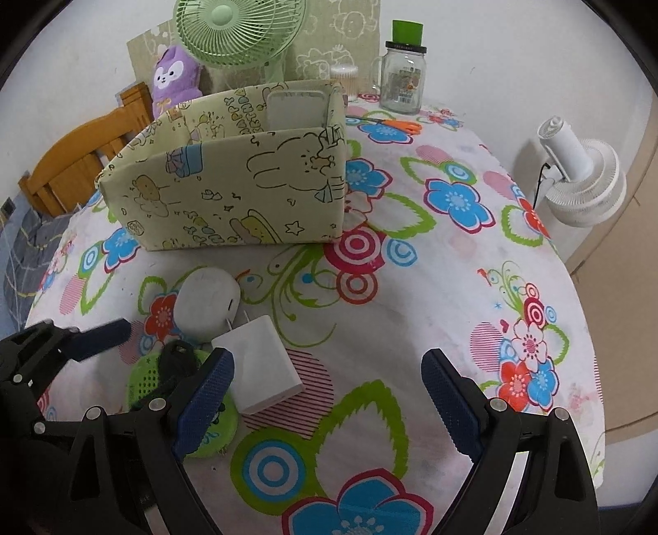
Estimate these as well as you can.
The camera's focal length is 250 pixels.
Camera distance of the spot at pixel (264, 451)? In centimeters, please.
approx. 12.1cm
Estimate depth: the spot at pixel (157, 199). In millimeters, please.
approx. 147mm
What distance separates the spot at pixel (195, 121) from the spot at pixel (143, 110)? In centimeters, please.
approx. 42.7cm
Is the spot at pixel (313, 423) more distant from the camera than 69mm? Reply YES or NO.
YES
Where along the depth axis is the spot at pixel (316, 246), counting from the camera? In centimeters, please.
approx. 20.1cm
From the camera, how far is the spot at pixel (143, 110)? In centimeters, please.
approx. 39.6cm
